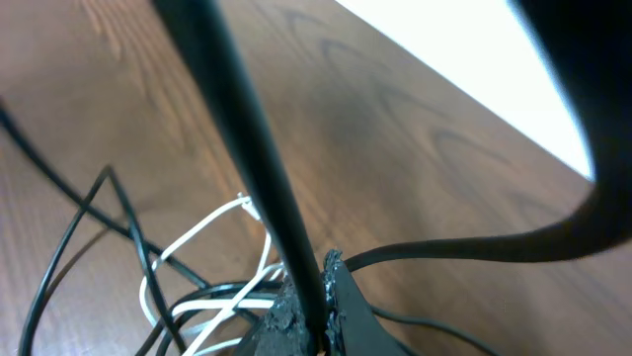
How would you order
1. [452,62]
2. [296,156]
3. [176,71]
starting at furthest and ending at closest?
[452,62] → [176,71] → [296,156]

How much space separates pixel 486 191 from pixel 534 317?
0.120 meters

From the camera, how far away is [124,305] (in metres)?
0.228

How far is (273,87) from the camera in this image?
37.7 centimetres

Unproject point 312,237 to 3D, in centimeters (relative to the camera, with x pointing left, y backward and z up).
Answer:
(0.1, -27.3, -5.2)

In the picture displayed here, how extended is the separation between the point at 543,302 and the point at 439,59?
1.062 ft

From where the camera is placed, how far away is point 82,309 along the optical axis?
224 millimetres

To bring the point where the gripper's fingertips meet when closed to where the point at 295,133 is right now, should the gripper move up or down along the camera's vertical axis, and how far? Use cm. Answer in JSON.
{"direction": "up", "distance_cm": 8.0}

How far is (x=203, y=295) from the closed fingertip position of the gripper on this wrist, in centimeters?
17.2

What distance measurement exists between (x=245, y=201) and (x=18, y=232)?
177mm

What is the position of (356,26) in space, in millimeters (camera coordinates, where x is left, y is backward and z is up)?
(-65, -475, 223)

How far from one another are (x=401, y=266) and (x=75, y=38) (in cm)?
45.8

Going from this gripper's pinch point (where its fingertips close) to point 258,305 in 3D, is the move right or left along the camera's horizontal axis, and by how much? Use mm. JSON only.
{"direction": "left", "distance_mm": 39}

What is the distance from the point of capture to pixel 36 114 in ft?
1.041

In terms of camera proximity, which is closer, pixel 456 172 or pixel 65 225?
pixel 65 225

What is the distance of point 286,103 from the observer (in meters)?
0.364

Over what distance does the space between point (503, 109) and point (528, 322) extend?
260 mm

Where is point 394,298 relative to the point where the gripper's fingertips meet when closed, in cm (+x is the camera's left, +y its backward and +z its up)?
(-6.4, -15.7, -6.1)

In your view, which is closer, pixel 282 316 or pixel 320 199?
pixel 282 316

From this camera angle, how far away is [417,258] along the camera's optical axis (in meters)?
0.268

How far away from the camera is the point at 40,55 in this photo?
36.7 centimetres

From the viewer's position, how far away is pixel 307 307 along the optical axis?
2.84 inches

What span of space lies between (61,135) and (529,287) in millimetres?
447

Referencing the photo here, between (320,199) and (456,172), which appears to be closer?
(320,199)

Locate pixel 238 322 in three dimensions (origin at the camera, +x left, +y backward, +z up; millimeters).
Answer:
(54, -229, -105)

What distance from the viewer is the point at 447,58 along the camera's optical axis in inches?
17.23

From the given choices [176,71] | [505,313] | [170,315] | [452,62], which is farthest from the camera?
[452,62]
